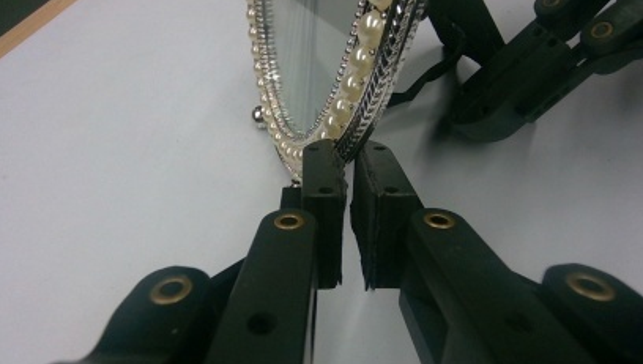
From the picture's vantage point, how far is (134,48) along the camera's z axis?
0.26 meters

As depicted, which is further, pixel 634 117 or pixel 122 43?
pixel 122 43

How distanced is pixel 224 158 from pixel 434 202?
0.350 ft

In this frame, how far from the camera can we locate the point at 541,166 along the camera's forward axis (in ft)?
0.47

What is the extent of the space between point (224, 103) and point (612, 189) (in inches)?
7.60

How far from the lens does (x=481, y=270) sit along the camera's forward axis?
60 millimetres

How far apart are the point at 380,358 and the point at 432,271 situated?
0.219 feet

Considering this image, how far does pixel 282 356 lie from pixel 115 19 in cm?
34.0

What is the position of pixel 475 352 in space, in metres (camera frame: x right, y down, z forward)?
(0.022, 0.025, 0.049)

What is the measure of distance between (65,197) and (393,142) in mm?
177

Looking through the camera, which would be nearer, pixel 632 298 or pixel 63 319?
pixel 632 298

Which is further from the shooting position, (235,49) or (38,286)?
(235,49)

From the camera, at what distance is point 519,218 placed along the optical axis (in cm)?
13.4

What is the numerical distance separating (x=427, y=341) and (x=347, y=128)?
0.06 metres

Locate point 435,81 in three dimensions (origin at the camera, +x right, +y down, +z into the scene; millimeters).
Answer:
(61, -54, 183)

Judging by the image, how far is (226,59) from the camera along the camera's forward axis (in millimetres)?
230

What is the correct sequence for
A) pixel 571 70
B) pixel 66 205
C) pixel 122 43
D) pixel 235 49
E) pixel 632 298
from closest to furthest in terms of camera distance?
pixel 632 298 < pixel 571 70 < pixel 66 205 < pixel 235 49 < pixel 122 43

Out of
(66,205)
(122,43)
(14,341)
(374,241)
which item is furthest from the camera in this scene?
(122,43)

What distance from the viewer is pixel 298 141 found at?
144 mm

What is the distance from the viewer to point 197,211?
0.538 ft

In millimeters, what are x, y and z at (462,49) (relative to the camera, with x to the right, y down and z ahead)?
(65, -61, 157)

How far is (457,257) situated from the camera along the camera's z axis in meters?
0.06

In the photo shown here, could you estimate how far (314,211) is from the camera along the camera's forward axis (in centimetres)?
8.4
